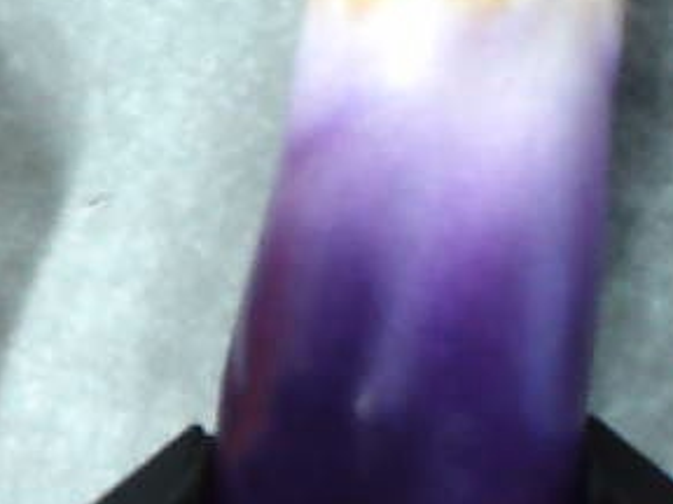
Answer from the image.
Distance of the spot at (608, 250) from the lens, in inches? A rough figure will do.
5 inches
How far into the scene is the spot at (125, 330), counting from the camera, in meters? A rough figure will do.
0.14 meters
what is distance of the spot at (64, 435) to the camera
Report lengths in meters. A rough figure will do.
0.15 meters
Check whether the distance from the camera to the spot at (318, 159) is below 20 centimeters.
yep
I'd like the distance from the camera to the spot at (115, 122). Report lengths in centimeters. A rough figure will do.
14 centimeters
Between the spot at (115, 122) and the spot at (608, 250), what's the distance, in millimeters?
65 millimeters
